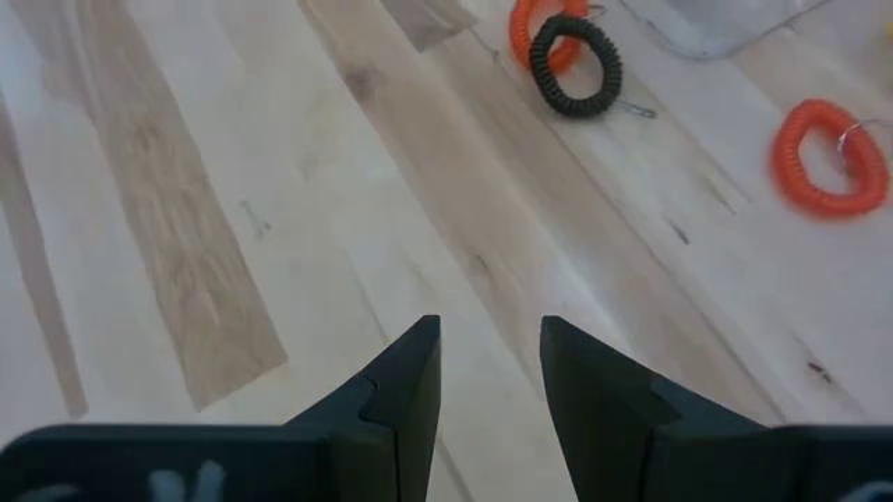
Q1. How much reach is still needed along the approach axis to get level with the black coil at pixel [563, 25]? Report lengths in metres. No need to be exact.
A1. 0.16

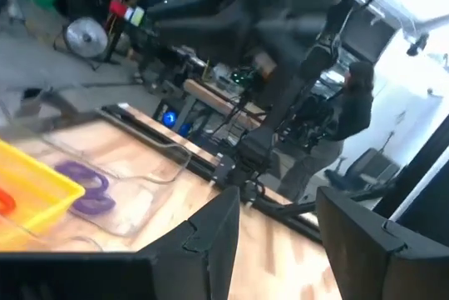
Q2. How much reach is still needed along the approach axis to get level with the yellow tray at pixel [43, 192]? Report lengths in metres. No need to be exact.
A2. 0.19

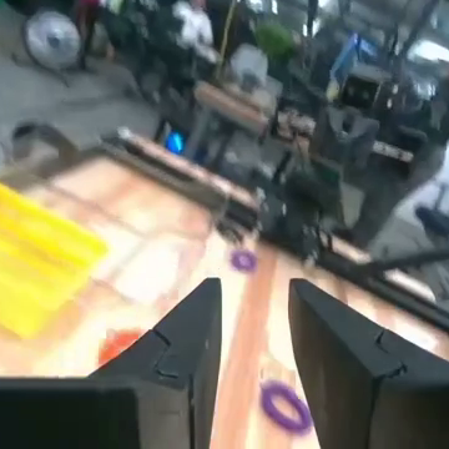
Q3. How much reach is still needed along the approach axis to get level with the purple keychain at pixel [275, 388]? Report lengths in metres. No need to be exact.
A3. 0.24

